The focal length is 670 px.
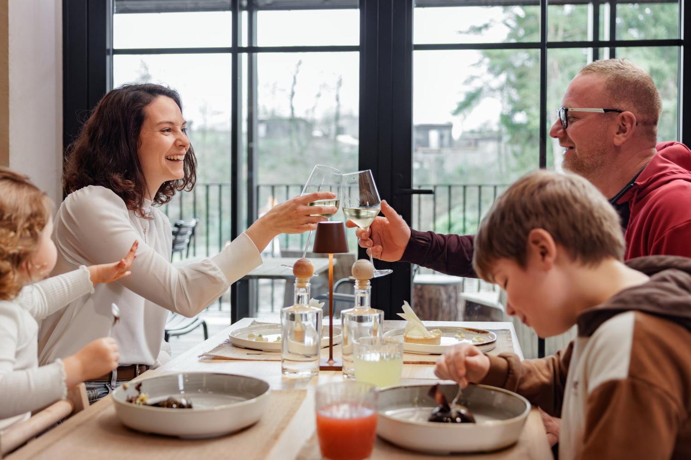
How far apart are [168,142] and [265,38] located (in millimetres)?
1058

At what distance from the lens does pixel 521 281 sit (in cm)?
103

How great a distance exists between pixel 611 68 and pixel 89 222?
1.65 m

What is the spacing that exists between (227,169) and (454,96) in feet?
3.51

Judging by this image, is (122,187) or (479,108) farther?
(479,108)

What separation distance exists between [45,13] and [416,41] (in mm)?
1594

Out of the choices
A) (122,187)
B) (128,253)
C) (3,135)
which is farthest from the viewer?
(3,135)

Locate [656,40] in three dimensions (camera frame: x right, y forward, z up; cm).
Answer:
(129, 276, 78)

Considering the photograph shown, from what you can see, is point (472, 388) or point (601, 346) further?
point (472, 388)

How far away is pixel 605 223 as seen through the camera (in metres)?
0.99

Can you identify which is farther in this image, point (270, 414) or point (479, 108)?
point (479, 108)

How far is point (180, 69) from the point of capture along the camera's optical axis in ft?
9.89

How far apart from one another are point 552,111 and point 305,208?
148 centimetres

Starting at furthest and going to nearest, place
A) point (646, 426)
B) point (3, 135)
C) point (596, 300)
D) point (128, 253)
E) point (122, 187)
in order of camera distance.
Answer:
1. point (3, 135)
2. point (122, 187)
3. point (128, 253)
4. point (596, 300)
5. point (646, 426)

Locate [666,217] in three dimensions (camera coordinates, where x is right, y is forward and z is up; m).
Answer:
(0.86, 1.78, 0.03)

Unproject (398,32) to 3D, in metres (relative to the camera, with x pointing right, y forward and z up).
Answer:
(0.22, 2.83, 0.84)

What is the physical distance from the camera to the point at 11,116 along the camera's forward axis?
105 inches

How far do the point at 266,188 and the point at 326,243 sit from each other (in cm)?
162

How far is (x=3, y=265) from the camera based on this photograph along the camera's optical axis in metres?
1.17

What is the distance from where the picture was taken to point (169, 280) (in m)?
1.79

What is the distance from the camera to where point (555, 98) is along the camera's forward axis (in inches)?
110

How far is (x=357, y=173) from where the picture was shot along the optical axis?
5.03 ft

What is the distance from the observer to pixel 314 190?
1.61m
